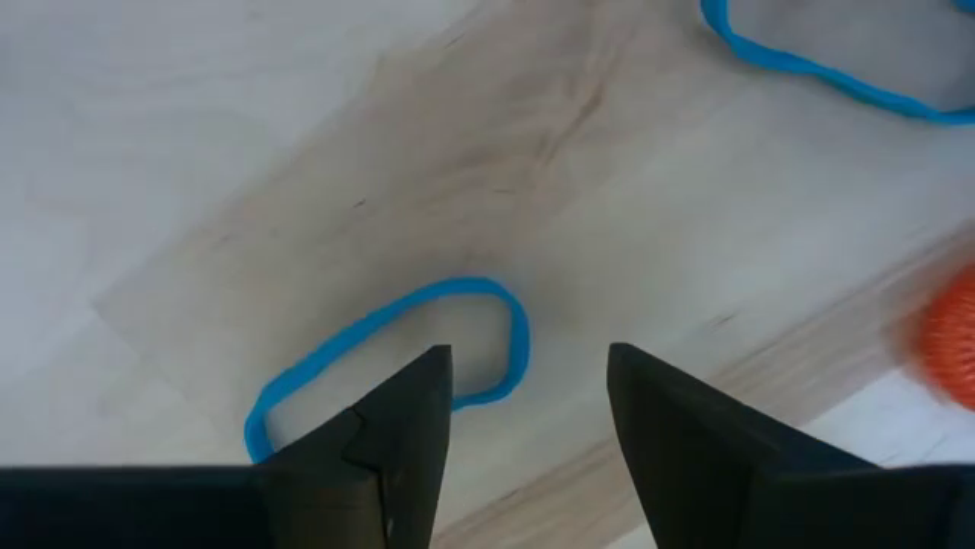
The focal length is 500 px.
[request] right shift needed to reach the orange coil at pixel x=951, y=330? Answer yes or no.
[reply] Yes
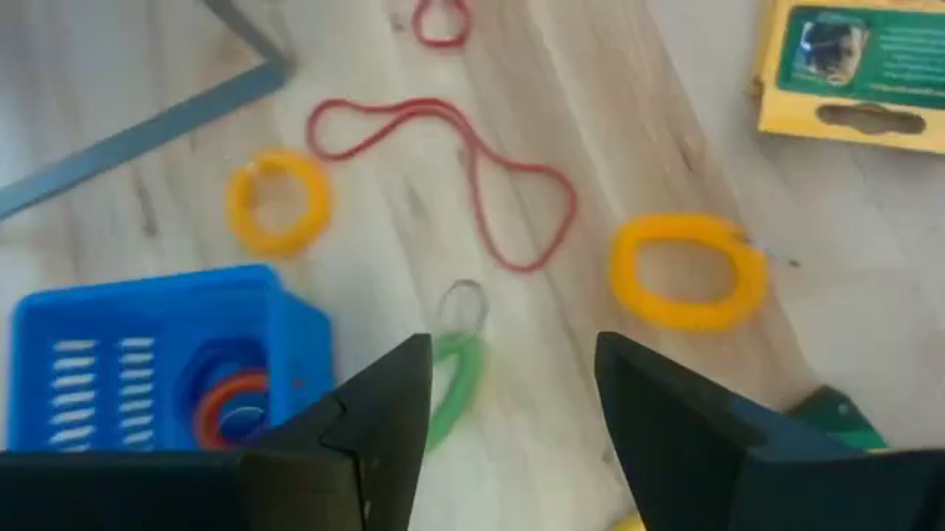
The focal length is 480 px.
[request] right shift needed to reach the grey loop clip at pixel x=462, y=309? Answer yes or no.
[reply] No
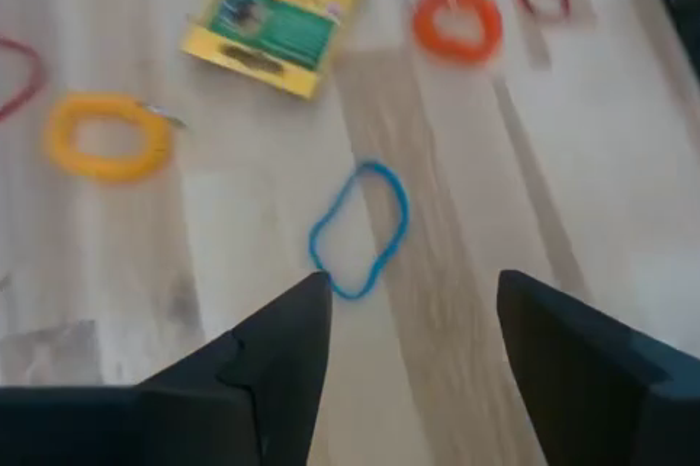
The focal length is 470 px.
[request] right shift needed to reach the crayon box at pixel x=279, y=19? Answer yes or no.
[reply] No
